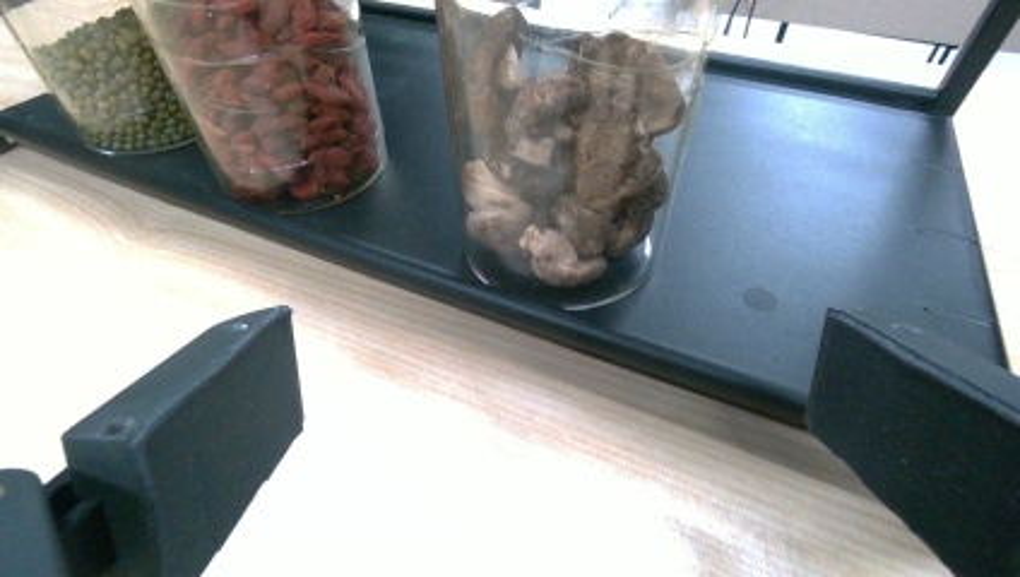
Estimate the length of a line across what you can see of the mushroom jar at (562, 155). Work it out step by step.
Physical span ≈ 6.1 cm
Opposite edges: (455, 155), (682, 155)
Apparent span = 682 - 455 = 227 px
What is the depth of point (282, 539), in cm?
11.9
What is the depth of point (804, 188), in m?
0.191
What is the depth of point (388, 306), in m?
0.169
